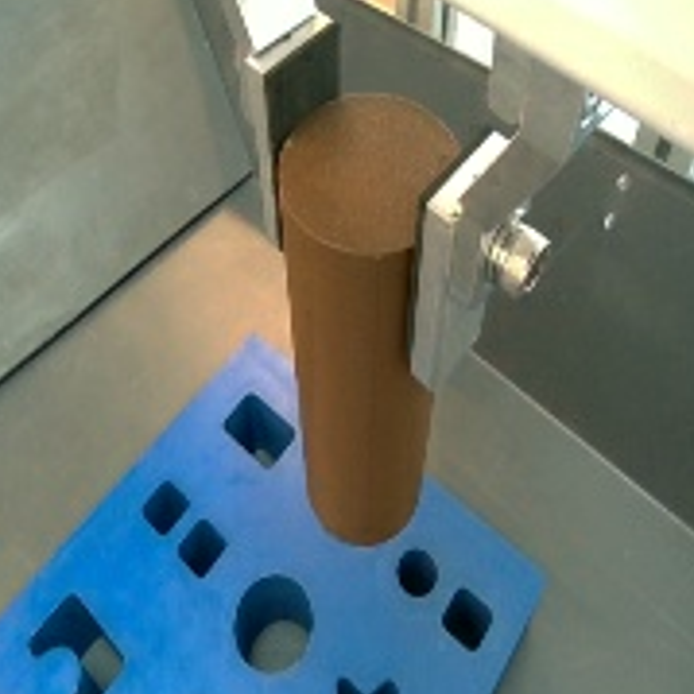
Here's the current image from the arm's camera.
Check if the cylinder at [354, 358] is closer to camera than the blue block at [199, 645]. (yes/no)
yes

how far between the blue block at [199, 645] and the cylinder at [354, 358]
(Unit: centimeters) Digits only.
23

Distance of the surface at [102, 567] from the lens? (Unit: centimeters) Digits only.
34

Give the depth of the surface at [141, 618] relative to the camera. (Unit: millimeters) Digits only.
325

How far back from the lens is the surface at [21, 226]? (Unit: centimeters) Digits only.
49

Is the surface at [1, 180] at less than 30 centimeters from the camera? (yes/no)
no

